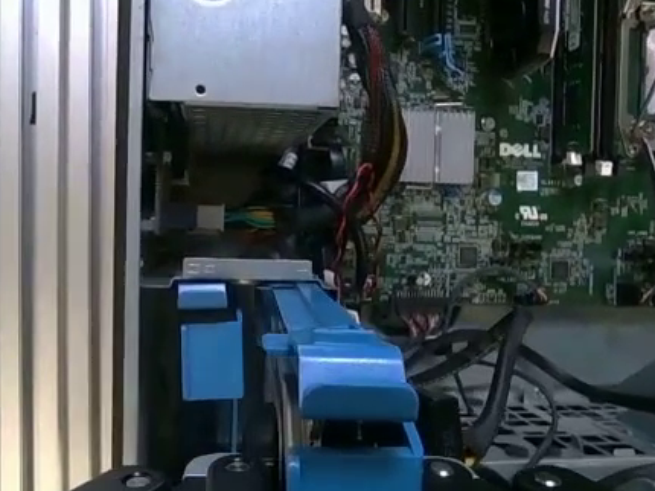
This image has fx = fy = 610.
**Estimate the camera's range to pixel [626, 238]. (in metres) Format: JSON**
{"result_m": 0.390}

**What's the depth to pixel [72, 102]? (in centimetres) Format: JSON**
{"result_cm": 33.2}

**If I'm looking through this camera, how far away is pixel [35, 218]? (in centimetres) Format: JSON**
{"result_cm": 32.8}

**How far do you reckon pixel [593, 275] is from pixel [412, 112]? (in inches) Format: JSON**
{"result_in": 6.0}

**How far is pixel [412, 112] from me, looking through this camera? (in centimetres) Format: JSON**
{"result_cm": 34.6}

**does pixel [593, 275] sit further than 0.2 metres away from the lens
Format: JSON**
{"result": true}

